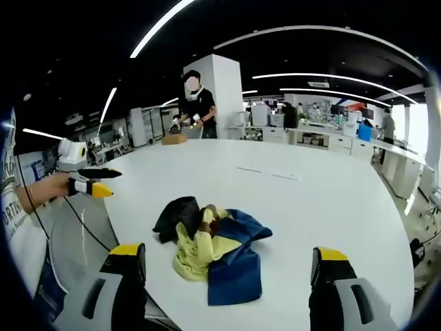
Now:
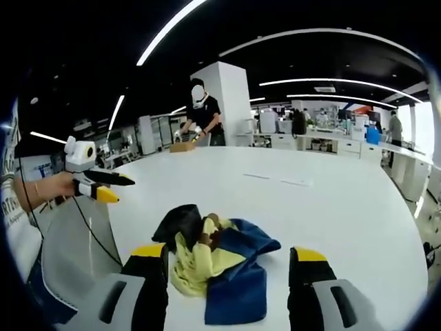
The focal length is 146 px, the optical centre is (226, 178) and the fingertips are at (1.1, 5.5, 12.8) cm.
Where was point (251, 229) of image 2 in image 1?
[245, 218]
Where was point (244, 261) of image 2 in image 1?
[240, 247]
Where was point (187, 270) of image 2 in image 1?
[189, 257]
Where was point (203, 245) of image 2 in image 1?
[204, 232]
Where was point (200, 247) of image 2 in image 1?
[202, 235]
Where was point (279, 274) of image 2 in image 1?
[270, 258]
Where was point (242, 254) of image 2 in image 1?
[238, 240]
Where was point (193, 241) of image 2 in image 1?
[193, 230]
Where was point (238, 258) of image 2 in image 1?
[234, 244]
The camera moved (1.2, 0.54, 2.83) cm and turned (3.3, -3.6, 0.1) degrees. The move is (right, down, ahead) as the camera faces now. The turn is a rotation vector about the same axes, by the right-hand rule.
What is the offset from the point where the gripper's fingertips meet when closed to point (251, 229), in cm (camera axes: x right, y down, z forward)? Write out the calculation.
Same point in image 1: (245, 218)
Lens distortion: small
With the camera's turn undone = (245, 218) rotated by (-3.3, 3.6, -0.1) degrees = (255, 228)
Shift in x = 255 − 251 = 4 px, too small to triangulate
Depth by eye ≈ 23.9 cm
Right of the camera ≈ 4.4 cm
Down from the camera ≈ 8.8 cm
From the fingertips = (right, down, depth) − fingertips = (4.4, 8.8, 23.9) − (1.1, 5.5, 12.8) = (3.3, 3.3, 11.1) cm
Between the fingers? no
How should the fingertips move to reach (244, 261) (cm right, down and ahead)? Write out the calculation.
Same point in image 1: (240, 247)
Lens distortion: too large to triangulate
Depth by eye ≈ 20.1 cm
Right of the camera ≈ 2.9 cm
Down from the camera ≈ 12.9 cm
From the fingertips = (right, down, depth) − fingertips = (2.9, 12.9, 20.1) − (1.1, 5.5, 12.8) = (1.8, 7.4, 7.3) cm
Between the fingers? no
